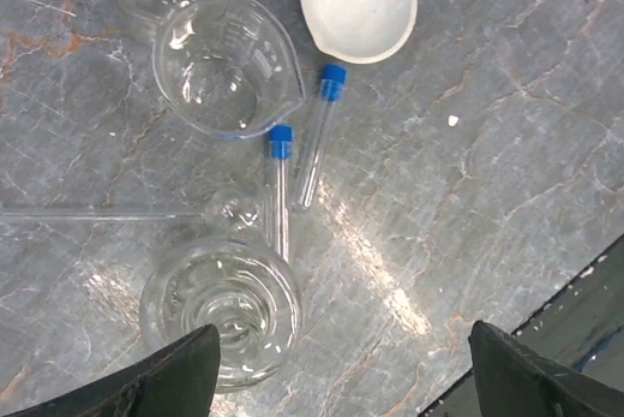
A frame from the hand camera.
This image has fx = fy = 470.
Question: Is the blue cap near (x=280, y=136) right or left of the gripper's fingertips from this viewpoint?
Answer: left

Question: If the gripper's fingertips can go 10 cm, is the white dish near (x=358, y=23) close enough to reach in a straight line?
Answer: no

Question: Judging by the image, which way, down or up, should the white dish near (x=358, y=23) go to reach the blue cap near (x=280, y=136)?
Answer: down

